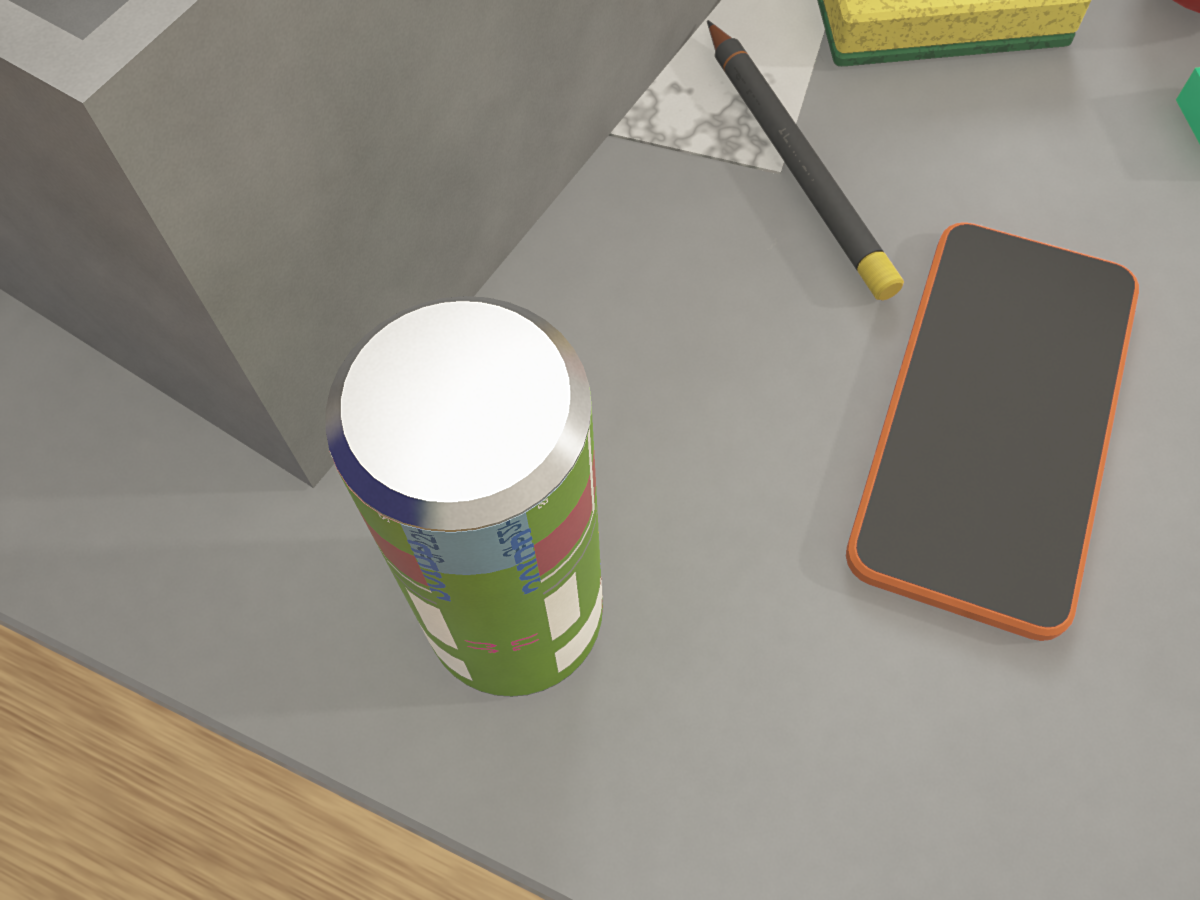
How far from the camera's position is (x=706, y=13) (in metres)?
0.444

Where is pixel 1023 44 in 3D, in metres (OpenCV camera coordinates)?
(0.164, -0.157, 0.431)

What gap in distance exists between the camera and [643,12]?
1.290 ft

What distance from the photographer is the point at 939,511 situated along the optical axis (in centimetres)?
34.2

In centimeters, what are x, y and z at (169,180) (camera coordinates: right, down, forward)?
(-9.0, -5.6, 23.4)

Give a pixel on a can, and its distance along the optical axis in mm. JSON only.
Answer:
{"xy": [478, 484], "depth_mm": 210}

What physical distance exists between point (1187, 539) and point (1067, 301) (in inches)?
3.41

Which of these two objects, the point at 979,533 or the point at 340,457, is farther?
the point at 979,533

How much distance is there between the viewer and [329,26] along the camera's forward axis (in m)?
0.253

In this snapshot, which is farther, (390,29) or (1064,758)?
(1064,758)

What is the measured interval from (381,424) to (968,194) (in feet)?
0.899

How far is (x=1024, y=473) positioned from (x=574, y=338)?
0.499ft

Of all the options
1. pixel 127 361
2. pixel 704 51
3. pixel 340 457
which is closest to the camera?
pixel 340 457

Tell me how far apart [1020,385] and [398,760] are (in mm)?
226

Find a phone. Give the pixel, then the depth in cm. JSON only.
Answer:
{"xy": [998, 432], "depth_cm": 35.3}

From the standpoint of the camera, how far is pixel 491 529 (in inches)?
8.38

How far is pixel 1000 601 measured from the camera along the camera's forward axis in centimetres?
32.9

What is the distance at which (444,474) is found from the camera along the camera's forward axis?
8.31 inches

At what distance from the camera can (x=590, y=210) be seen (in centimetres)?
40.6
